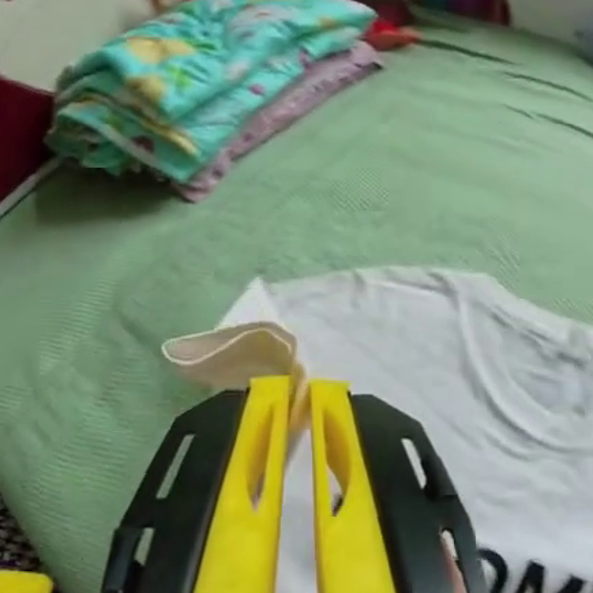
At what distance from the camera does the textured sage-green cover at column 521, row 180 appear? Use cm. 43.2cm.
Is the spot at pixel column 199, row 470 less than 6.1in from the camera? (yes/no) Yes.
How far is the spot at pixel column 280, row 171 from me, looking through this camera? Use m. 0.509m.
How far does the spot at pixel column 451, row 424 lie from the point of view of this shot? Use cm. 24.3cm.
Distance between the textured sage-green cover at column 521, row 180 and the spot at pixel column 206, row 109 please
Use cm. 40.3cm.
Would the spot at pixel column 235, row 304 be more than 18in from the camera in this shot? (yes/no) No.
